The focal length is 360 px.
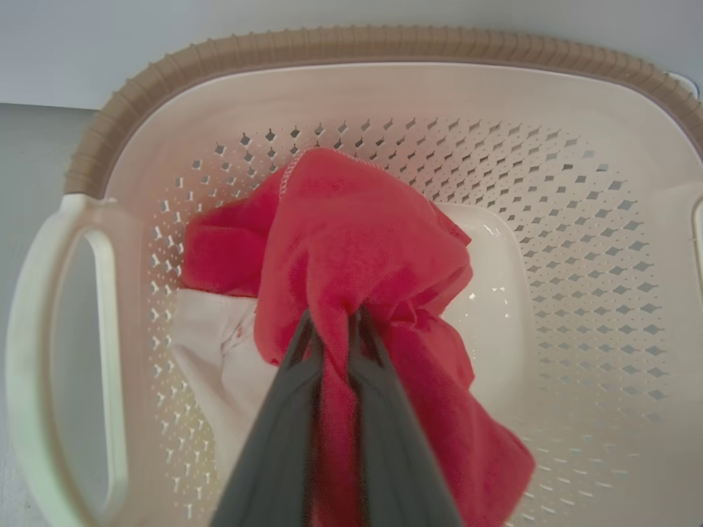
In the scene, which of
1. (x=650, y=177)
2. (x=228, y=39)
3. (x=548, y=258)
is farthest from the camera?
(x=548, y=258)

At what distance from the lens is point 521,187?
8.77 inches

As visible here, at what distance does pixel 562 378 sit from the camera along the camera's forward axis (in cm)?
21.7

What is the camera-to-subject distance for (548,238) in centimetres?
22.4

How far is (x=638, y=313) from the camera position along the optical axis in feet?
0.601

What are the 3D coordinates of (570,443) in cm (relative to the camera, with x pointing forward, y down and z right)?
(19.5, 9.7, 11.8)

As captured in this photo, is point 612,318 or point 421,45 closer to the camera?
point 421,45

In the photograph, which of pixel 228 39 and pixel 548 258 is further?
pixel 548 258

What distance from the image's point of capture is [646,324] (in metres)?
0.180

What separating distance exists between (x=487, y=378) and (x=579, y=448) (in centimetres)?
7.0

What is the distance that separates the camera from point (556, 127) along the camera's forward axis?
0.603 ft

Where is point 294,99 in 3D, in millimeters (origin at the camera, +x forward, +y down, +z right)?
(158, -74, -26)

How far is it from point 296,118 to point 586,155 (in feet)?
0.492

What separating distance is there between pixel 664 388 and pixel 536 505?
0.274ft

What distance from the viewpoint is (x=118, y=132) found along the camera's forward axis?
5.03 inches

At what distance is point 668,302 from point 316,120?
0.191 m

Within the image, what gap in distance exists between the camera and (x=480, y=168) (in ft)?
0.729
